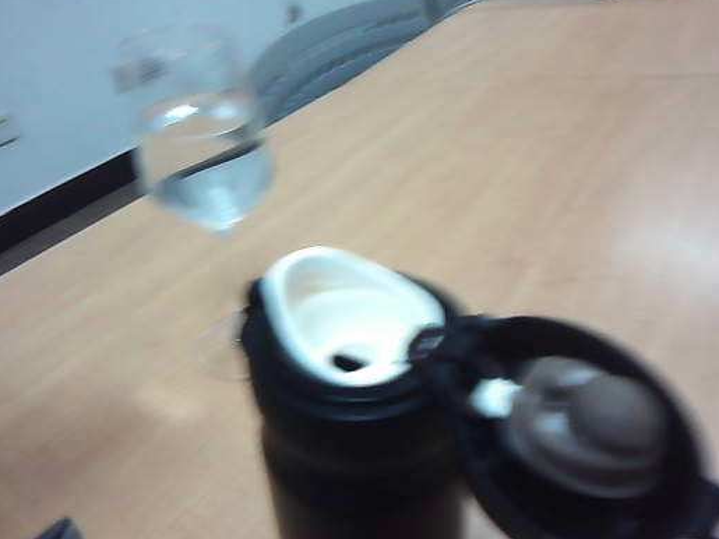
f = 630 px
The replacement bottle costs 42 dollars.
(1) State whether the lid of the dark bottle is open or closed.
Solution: The lid of the dark bottle is open.
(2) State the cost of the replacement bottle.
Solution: 42 dollars
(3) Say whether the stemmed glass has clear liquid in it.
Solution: Yes, it does.
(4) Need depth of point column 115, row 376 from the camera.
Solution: Roughly 44.6 centimeters.
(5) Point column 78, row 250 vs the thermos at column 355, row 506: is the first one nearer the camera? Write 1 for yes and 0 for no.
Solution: 0
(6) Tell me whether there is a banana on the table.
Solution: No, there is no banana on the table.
